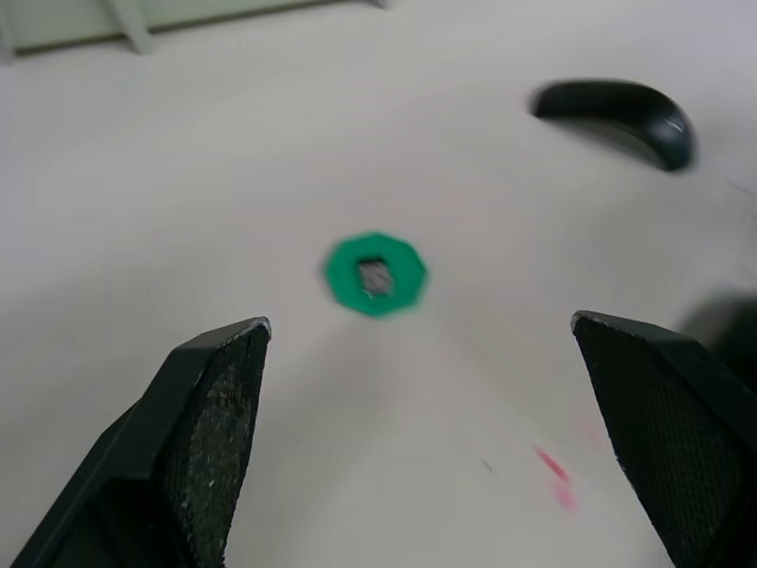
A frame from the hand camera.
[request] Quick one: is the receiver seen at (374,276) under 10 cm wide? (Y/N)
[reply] Y
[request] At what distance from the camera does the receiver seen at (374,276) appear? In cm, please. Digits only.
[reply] 22.0
